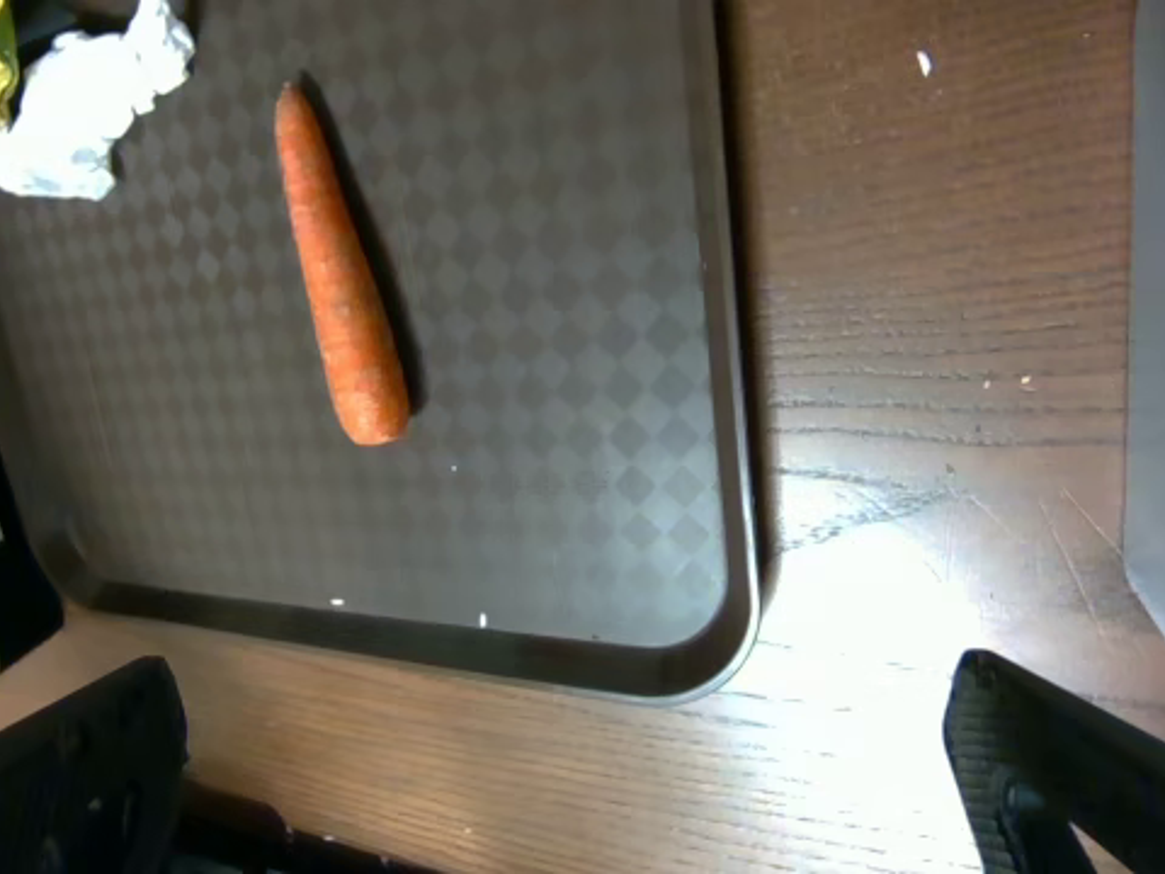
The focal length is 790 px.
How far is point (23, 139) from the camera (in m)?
0.33
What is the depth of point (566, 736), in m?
0.33
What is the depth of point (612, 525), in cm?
28.9
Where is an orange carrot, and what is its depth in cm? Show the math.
Location: (367, 387)
Edge pixels: (292, 86), (381, 442)
Size in pixels = sqrt((381 - 292)^2 + (442 - 86)^2) = 367 px
Actual size ≈ 13.6 cm
Distance from the camera = focal length * actual size / size in pixels = 790 * 13.6 / 367 = 29.3 cm
